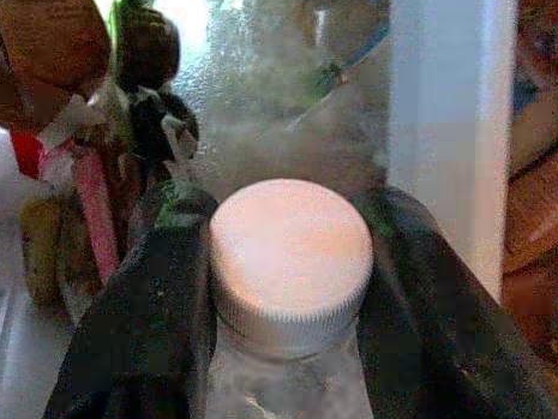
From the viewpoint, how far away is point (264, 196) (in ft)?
0.294

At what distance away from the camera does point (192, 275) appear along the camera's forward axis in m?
0.070

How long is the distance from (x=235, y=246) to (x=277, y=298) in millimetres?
12

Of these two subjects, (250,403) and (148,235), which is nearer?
(148,235)

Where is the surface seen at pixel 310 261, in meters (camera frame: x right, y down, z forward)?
(0.005, 0.008, 0.082)

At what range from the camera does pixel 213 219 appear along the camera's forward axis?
0.284ft

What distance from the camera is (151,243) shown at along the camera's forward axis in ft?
0.248

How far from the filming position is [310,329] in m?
0.079

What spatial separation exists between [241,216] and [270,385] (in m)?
0.034

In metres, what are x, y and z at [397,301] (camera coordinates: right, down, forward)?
(0.017, 0.013, 0.072)

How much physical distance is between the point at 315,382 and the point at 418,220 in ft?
0.117

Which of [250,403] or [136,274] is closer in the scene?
[136,274]

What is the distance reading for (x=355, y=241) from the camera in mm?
84

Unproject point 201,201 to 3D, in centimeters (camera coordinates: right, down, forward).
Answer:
(-1.4, -0.2, 8.8)

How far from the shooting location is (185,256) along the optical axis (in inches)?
2.90

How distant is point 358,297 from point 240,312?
0.019m

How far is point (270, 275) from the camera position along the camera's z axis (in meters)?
0.081

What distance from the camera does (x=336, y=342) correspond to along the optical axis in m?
0.084
